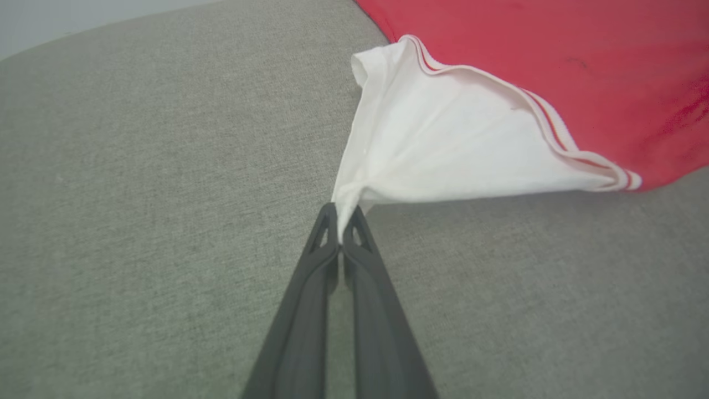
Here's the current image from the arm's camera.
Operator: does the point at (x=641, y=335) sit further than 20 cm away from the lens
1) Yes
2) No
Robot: 2
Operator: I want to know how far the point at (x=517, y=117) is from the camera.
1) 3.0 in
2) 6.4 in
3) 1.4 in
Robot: 2
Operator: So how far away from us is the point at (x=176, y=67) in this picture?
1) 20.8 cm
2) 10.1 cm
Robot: 1
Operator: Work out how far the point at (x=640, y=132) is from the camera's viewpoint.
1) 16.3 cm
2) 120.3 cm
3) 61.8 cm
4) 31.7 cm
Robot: 1
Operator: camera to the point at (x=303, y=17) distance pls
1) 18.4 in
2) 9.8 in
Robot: 2
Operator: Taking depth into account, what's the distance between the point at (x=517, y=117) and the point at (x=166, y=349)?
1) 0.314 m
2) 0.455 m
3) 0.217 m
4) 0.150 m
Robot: 3
